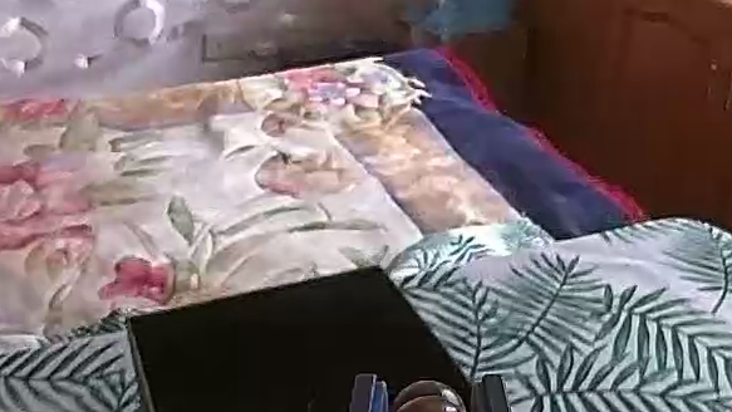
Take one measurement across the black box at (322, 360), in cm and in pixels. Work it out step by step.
True size ≈ 13.3 cm
Opposite edges: (142, 397), (435, 337)
Apparent size = √((435 - 142)² + (397 - 337)²) = 299 px
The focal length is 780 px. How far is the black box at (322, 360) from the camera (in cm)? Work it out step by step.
Distance = focal length · true size / apparent size = 780 · 13.3 / 299 = 34.7 cm
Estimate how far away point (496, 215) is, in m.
1.101
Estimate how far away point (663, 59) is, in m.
1.649
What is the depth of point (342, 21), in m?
2.226
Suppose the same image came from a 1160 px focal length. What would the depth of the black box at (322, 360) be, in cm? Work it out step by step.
Distance = focal length · true size / apparent size = 1160 · 13.3 / 299 = 51.6 cm
